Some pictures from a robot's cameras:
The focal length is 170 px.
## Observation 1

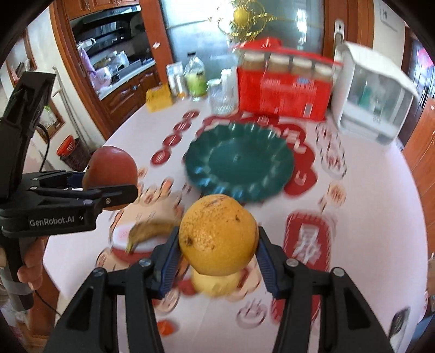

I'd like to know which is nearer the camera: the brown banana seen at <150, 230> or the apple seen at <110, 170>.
Closer: the apple
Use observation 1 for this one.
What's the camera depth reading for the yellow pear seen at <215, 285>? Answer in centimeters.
18.7cm.
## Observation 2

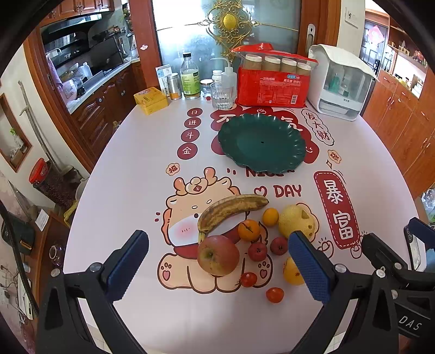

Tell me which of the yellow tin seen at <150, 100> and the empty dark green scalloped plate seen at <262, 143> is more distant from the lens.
That would be the yellow tin.
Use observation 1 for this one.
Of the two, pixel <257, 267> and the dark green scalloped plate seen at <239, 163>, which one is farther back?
The dark green scalloped plate seen at <239, 163> is more distant.
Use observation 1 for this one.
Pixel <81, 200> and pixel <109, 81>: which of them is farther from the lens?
That's pixel <109, 81>.
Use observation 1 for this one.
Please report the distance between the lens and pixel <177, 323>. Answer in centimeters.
I'd estimate 20.0cm.
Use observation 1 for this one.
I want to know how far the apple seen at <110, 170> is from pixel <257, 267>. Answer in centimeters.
About 25.0cm.
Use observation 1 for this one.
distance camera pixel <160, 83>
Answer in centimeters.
It's 158.4cm away.
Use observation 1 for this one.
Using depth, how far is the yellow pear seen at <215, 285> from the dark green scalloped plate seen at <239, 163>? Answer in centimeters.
About 25.6cm apart.
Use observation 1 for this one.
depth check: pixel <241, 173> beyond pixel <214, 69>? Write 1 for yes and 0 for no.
0
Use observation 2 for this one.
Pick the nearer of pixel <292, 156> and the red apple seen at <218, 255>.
That would be the red apple seen at <218, 255>.
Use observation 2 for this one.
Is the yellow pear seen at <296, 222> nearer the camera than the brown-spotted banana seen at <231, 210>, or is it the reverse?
That's the yellow pear.
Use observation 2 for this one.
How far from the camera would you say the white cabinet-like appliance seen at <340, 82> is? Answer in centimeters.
42.5cm.
